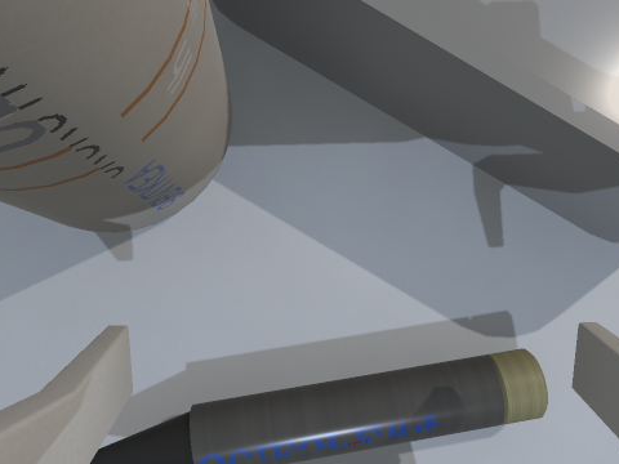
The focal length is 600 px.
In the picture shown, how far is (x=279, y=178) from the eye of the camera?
173 millimetres

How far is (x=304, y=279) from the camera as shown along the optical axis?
0.170 m

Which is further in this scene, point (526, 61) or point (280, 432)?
point (526, 61)

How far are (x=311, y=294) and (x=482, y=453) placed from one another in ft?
0.213

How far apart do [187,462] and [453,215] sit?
0.320 feet

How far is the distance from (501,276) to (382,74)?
0.221ft

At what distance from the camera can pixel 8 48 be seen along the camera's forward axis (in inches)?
2.42

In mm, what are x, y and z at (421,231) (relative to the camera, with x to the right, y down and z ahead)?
(32, 0, 173)

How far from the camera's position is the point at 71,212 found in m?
0.129

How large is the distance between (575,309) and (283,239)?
0.286 feet

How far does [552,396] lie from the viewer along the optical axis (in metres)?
0.169

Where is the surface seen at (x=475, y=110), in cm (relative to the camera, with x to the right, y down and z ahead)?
(4.0, -2.9, 14.4)

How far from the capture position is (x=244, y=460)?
14.7 cm

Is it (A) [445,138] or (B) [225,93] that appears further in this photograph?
(A) [445,138]

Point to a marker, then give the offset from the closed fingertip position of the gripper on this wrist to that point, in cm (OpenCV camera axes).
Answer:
(344, 414), offset (-0.1, 1.8, 2.1)

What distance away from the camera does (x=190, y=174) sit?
145mm

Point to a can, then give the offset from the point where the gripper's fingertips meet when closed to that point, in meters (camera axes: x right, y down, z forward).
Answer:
(72, 105), offset (-0.041, -0.043, -0.048)

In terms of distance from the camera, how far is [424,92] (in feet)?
0.493

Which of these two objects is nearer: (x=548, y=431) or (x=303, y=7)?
(x=303, y=7)
